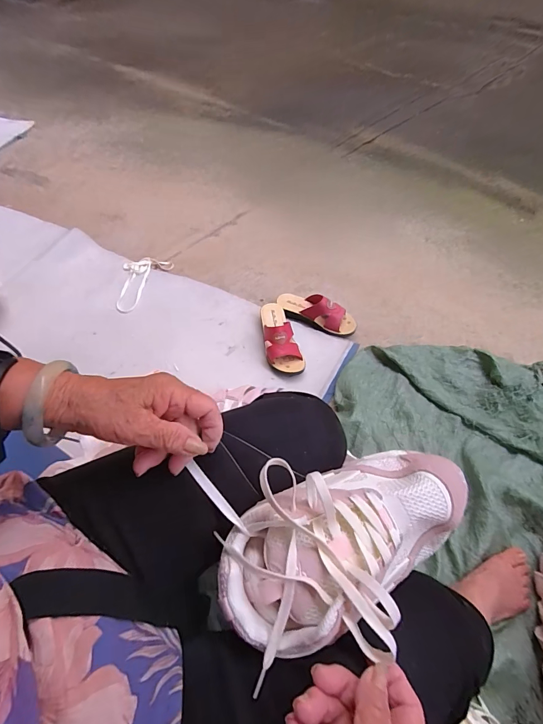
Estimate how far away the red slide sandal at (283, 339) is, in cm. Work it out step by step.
Endpoints: (264, 304), (292, 375)
True size ≈ 19.6 cm
Apparent size = √((292 - 264)² + (375 - 304)²) = 76 px
Focal length ≈ 360 px
Depth = focal length × true size / apparent size = 360 × 19.6 / 76 = 92.8 cm
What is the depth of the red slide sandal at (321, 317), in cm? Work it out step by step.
Endpoints: (278, 296), (356, 328)
True size ≈ 23.1 cm
Apparent size = √((356 - 278)² + (328 - 296)²) = 84 px
Depth = focal length × true size / apparent size = 360 × 23.1 / 84 = 99.0 cm
